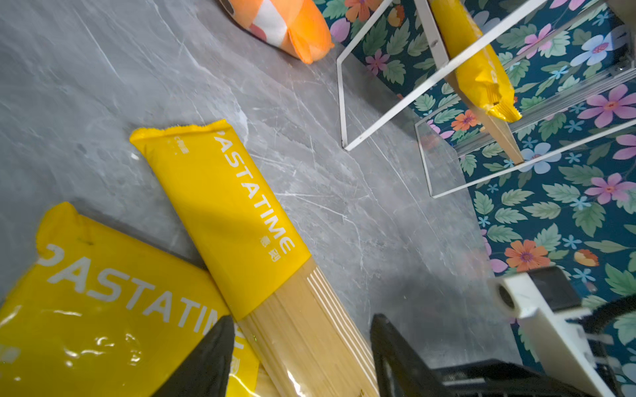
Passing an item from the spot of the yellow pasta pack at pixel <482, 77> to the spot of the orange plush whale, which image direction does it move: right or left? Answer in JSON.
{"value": "left"}
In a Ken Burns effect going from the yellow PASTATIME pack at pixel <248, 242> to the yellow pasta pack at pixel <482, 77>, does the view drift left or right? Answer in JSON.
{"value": "right"}
